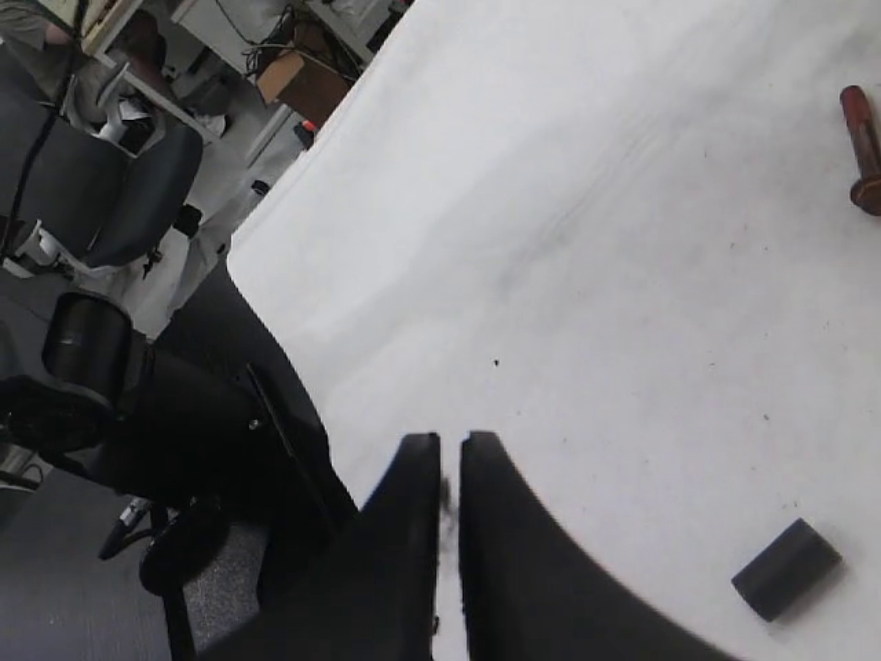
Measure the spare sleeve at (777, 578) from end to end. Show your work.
Physical size: about 3.3 cm
Endpoints: (749, 604), (822, 538)
Apparent size = sqrt((822 - 749)^2 + (604 - 538)^2) = 98 px
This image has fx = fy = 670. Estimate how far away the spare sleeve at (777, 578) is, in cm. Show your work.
Distance = focal length * physical size / apparent size = 670 * 3.3 / 98 = 22.6 cm
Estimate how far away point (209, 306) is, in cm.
67.1
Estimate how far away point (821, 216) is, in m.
0.300
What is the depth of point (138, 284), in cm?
310.1
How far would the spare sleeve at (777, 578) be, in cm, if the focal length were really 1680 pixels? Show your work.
Distance = focal length * physical size / apparent size = 1680 * 3.3 / 98 = 56.6 cm
